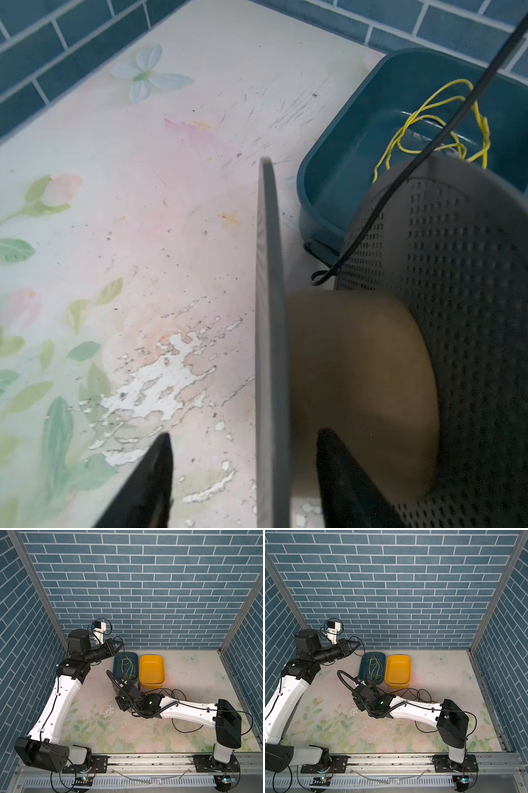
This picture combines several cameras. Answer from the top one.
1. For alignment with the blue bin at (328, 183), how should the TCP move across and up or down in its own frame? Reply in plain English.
Roughly 9.6 centimetres right and 2.8 centimetres up.
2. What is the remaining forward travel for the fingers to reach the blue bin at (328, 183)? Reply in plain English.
26.1 centimetres along the approach axis.
